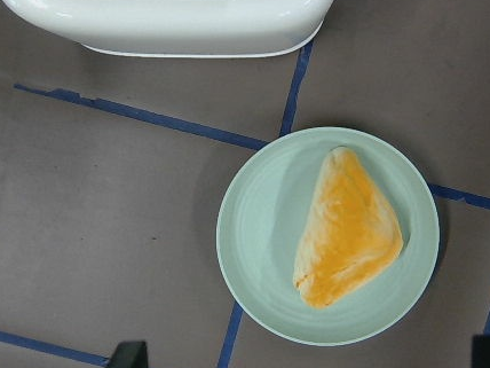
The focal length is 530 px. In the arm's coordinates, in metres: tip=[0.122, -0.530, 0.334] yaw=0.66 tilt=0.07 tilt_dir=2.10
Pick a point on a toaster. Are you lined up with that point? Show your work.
Toaster: at (163, 9)
Going straight down, the gripper lands at: (278, 206)
Error right in the picture ≈ -0.070 m
Error up in the picture ≈ 0.142 m
Picture right, in the arm's axes = (cos(yaw), sin(yaw)) = (cos(0.66), sin(0.66)) = (0.790, 0.613)
Picture up, in the arm's axes = (-sin(yaw), cos(yaw)) = (-0.613, 0.790)
Move = error right × picture right + error up × picture up = -0.070 × (0.790, 0.613) + 0.142 × (-0.613, 0.790) = (-0.142, 0.069) m
Goal = tip + move = (0.122, -0.530) + (-0.142, 0.069) = (-0.020, -0.461) m
Distance to move = √((-0.142)² + 0.069²) = 0.158 m
Lined up (within 0.02 m)? 0.158 ≥ 0.02, so no
